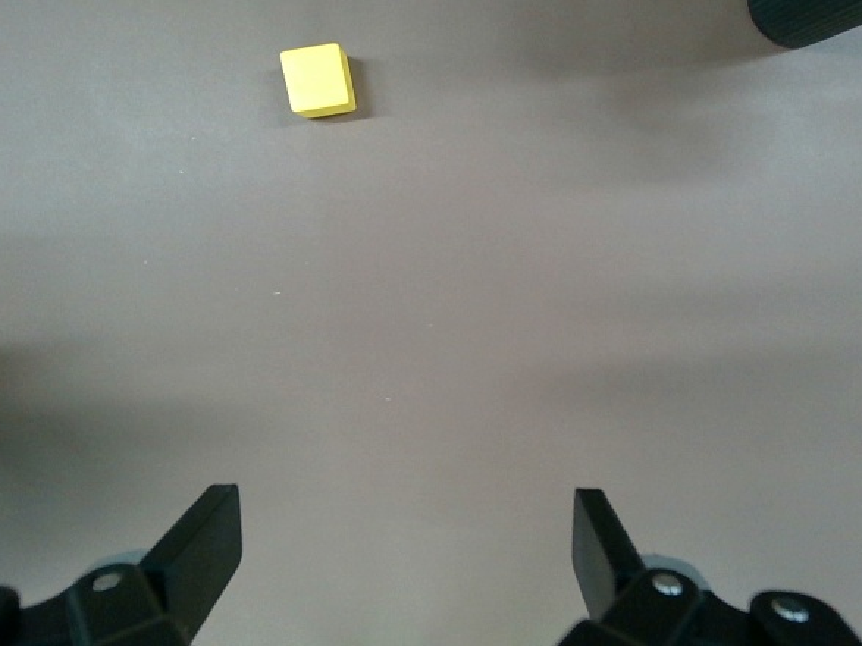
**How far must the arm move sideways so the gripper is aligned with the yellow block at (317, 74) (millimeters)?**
left 94 millimeters

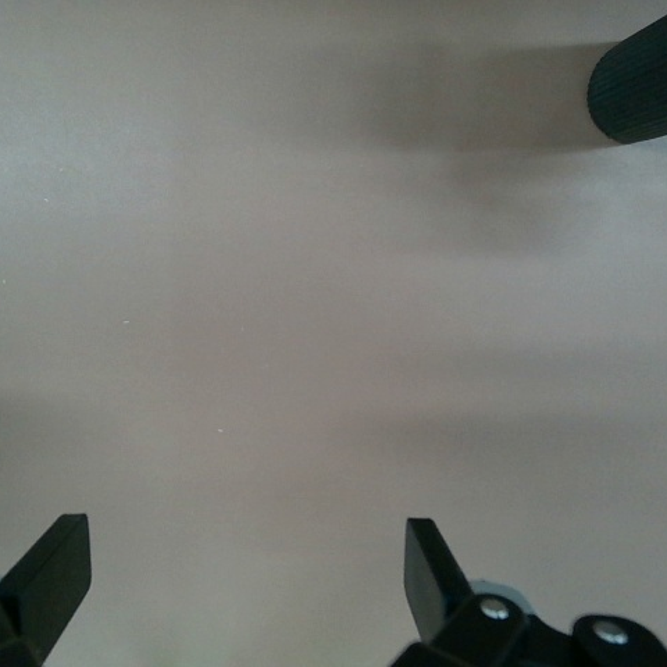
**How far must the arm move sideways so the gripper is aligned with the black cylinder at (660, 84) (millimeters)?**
right 291 millimeters

